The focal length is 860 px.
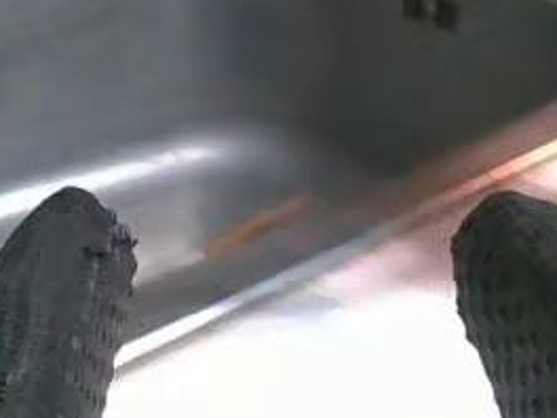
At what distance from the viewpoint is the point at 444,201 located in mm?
273

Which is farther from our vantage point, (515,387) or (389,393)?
(389,393)

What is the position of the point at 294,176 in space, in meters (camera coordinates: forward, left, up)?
(0.634, -0.011, 0.024)

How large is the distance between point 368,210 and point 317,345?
0.217 feet

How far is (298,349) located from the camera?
0.213 meters

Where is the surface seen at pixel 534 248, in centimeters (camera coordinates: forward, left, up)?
(8.8, -2.6, -0.4)

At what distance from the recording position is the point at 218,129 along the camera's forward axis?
652mm

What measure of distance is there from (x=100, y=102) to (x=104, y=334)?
21.16 inches

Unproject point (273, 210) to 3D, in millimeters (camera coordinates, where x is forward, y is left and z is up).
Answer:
(614, 5, -2)

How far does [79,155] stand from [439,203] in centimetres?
39.2

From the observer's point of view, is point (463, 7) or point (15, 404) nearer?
point (15, 404)

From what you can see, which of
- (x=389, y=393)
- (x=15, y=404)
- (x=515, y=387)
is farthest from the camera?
(x=389, y=393)

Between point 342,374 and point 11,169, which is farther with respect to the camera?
point 11,169

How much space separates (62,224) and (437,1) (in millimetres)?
475

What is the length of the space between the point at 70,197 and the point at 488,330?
50mm

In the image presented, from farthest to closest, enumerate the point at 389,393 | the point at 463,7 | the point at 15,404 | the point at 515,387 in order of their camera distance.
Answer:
the point at 463,7 → the point at 389,393 → the point at 515,387 → the point at 15,404

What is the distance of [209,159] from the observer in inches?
25.52

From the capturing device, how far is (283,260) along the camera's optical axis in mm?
244

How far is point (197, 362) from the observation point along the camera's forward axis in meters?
0.208

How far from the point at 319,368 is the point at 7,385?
5.79 inches

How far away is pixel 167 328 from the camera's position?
21.7cm

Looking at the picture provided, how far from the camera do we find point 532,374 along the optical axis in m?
0.084

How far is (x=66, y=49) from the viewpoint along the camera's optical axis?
0.575 m
